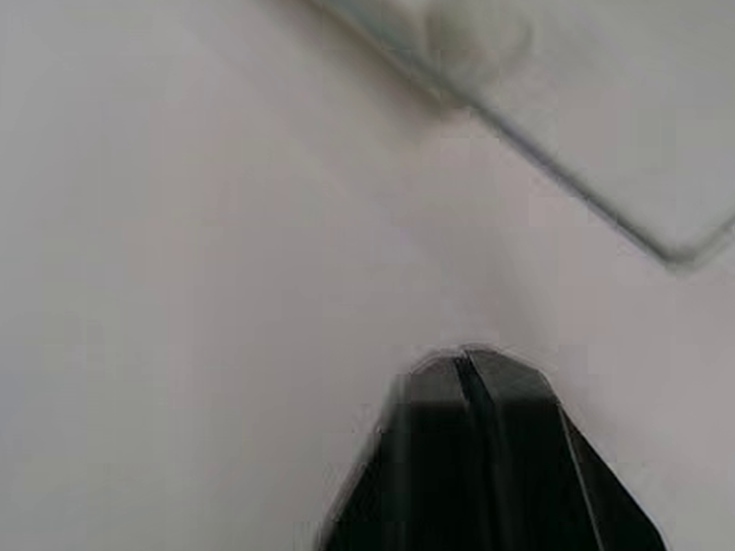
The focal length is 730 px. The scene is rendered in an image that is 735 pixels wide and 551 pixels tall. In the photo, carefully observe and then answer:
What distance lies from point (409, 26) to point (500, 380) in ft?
0.26

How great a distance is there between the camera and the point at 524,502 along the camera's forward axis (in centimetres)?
6.3

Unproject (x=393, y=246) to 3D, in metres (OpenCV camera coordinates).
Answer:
(0.004, -0.005, 0.122)

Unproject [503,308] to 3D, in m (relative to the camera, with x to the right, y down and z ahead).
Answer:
(0.020, 0.005, 0.108)

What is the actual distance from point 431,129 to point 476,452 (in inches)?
3.04

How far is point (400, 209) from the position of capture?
0.13 meters

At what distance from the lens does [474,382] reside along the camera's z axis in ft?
0.26

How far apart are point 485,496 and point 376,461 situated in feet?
0.04

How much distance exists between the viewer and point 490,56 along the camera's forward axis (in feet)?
0.43

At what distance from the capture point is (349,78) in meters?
0.14

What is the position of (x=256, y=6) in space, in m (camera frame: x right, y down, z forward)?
(-0.024, -0.059, 0.164)

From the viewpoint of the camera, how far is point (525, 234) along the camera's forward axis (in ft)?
0.37

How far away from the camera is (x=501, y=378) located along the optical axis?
0.08 metres

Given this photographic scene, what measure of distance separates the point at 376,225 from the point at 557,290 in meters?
0.04

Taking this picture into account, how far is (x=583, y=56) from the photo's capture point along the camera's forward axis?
0.406 ft

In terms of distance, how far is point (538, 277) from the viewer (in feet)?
0.35
